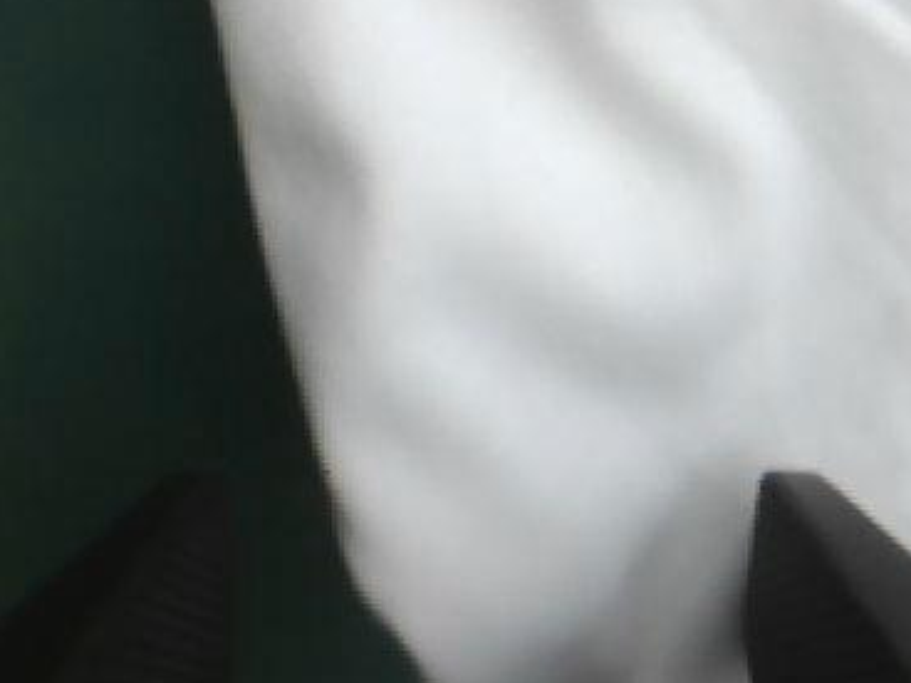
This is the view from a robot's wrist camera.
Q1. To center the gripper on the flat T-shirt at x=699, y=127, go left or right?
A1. Right, as far as I can tell.

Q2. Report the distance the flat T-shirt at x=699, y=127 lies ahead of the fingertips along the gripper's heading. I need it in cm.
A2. 1.2 cm ahead.

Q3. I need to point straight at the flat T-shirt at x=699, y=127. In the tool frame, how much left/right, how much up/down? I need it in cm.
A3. It's 1.8 cm right and 4.1 cm up in the gripper's frame.

